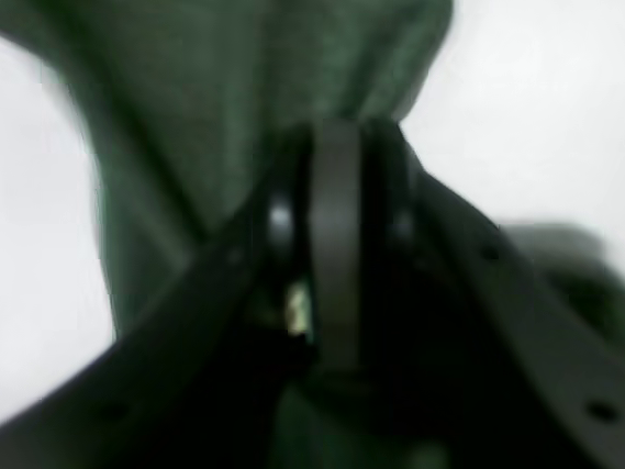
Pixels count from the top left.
Prompt: From the camera's viewpoint, is point <8, 203> closer in than point <605, 10>? (Y/N)
Response: N

Prompt: How much is the distance from point <45, 183> to point <342, 268>? Tell me briefly.
Response: About 8.4 cm, straight-line.

Prompt: Estimate the true distance between point <56, 252> and point <8, 203>. Tell me briefly.
Response: Close to 1.7 cm.

